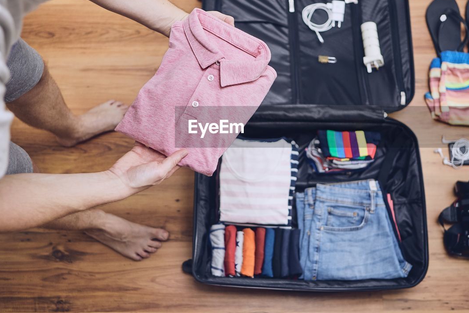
How far does the rolled clothing item seen at (217, 250) lie from the point of view of this shot (meters)?
1.33 m.
What's the distance between the black suitcase seen at (325, 97) and the white charging cable seen at (331, 12) (meters)?
0.25 m.
dist the black flip flop seen at (445, 24) to the rolled clothing item seen at (217, 250) (meters)?
0.95 m.
So how far away from us is the black flip flop seen at (445, 24) in this picture (meters)?
1.54 m.
